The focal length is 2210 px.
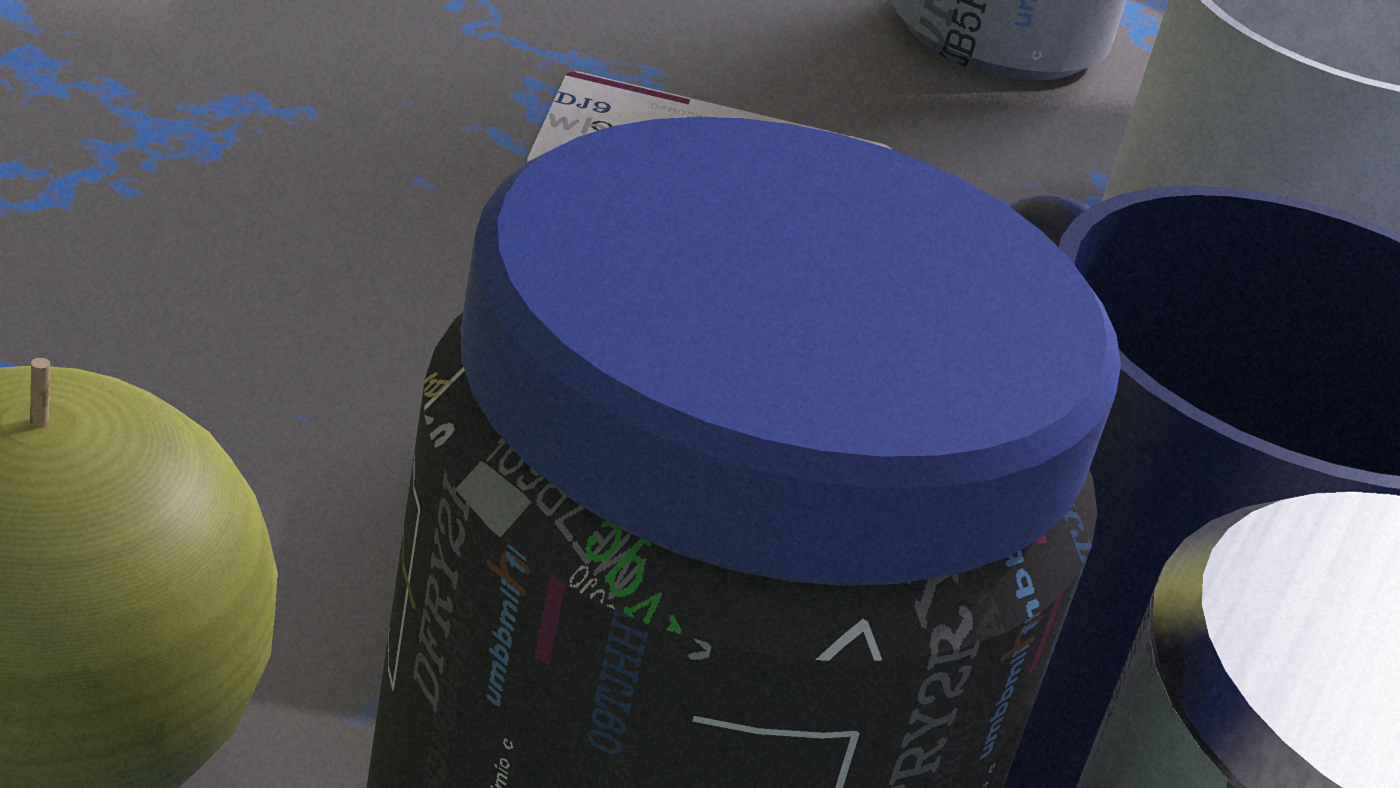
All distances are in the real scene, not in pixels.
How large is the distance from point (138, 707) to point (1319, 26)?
13.91 inches

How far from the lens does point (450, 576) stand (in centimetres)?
21.7

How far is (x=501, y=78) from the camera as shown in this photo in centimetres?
56.0

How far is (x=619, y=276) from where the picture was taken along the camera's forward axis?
21.2 cm

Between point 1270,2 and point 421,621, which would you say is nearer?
point 421,621

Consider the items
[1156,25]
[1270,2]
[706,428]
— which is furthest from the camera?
[1156,25]

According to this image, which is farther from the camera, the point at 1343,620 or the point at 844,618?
the point at 1343,620

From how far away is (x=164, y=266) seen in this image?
46.2 cm

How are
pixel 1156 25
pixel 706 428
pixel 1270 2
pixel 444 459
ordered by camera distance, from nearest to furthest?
1. pixel 706 428
2. pixel 444 459
3. pixel 1270 2
4. pixel 1156 25

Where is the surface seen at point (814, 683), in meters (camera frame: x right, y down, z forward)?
(0.011, 0.027, 0.204)

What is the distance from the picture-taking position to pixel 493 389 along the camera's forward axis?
209 millimetres

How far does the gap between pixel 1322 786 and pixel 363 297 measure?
0.295m

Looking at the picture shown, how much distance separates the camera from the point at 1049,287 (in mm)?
226

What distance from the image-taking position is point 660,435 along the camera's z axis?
0.195 metres

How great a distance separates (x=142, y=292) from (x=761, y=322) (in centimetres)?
27.1

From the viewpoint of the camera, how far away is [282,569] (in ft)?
1.282

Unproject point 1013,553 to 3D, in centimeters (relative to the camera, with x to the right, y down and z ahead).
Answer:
(3.0, 1.5, 20.9)

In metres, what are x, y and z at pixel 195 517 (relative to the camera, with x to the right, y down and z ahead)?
(-0.071, 0.017, 0.309)

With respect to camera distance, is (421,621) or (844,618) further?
(421,621)

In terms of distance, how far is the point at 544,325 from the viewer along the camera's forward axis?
7.97 inches

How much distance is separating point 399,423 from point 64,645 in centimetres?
14.4

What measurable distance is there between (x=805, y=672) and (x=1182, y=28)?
320mm

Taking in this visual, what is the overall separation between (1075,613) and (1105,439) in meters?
0.029
